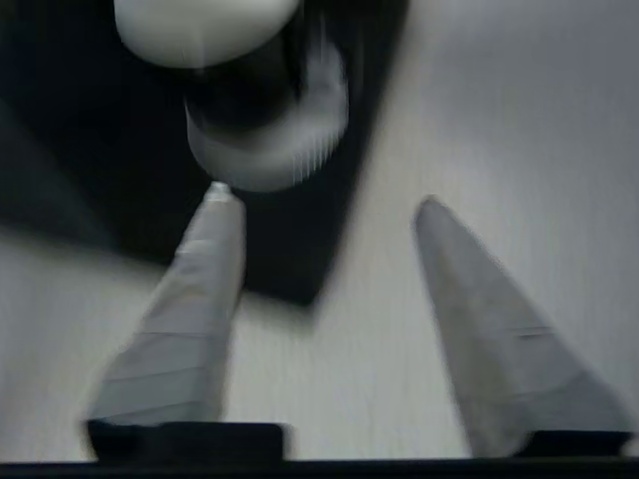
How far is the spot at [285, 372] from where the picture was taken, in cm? 22.4 cm
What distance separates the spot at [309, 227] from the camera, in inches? 9.8 in
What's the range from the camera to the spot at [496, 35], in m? 0.275 m
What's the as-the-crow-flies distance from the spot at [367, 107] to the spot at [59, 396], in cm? 23.7 cm
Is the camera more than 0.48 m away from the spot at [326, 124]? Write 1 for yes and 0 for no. 0
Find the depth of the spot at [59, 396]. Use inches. 8.2 in
